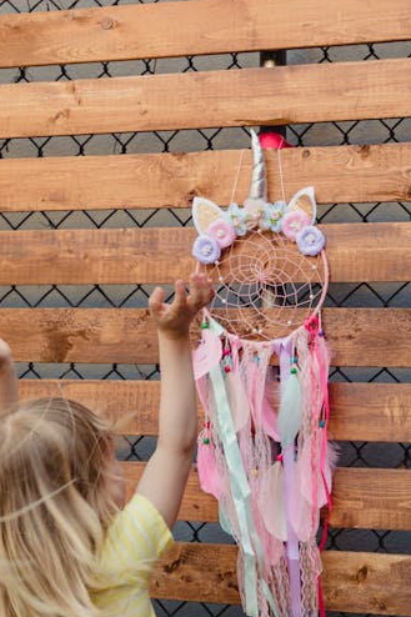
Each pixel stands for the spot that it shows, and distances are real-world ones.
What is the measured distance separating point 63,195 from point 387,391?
1064 millimetres

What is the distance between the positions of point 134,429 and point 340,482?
0.59 metres

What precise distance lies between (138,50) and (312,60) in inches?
25.5

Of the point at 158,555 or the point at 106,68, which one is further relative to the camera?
the point at 106,68

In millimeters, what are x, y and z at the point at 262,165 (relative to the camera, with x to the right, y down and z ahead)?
(153, -381, 2803)

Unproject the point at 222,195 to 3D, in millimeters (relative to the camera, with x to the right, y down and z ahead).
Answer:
(48, -308, 2869)

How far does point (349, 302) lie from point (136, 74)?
1046mm

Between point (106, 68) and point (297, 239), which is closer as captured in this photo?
point (297, 239)

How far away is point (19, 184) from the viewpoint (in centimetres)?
305

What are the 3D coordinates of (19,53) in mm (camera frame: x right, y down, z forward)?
(-539, -740, 3061)

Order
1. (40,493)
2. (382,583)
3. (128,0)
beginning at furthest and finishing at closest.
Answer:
(128,0)
(382,583)
(40,493)

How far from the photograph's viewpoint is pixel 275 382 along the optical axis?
2.77 metres

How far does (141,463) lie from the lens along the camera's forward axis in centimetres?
296

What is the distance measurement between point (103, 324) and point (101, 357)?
9cm

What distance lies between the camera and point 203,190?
9.45 ft

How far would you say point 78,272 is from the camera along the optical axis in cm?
299

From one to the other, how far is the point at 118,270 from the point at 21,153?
2.90 feet

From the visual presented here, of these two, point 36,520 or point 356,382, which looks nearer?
point 36,520

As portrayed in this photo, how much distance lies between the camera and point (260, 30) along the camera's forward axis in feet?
9.37

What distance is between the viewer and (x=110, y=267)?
2.96 meters

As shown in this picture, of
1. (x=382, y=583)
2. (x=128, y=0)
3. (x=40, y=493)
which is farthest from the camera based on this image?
(x=128, y=0)

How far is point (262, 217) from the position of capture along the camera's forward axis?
2.79 meters

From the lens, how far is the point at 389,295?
3282mm
